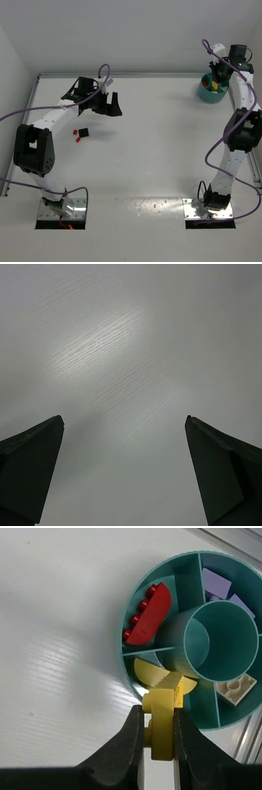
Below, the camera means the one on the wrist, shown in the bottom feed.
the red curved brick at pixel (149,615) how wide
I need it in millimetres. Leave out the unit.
25
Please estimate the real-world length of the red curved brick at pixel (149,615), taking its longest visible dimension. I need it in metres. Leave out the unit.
0.059
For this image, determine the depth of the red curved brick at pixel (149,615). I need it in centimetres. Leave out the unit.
26.5
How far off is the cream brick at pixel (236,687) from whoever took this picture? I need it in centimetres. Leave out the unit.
29.2
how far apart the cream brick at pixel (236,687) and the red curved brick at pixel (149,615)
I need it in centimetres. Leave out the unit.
10.7
